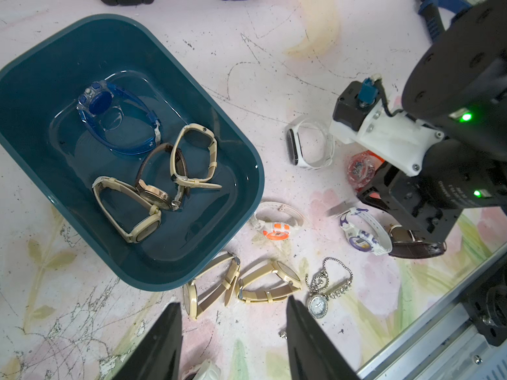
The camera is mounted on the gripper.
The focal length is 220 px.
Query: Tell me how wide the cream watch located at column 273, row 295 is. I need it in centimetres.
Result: 4.1 centimetres
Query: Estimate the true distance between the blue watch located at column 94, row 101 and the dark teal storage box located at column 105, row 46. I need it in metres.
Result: 0.057 metres
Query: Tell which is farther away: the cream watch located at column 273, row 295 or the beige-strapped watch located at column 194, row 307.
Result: the cream watch
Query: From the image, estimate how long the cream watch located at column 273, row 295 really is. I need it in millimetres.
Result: 65 millimetres
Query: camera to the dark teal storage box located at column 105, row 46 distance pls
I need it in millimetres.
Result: 239 millimetres
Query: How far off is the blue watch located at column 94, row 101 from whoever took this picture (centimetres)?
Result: 23.7 centimetres
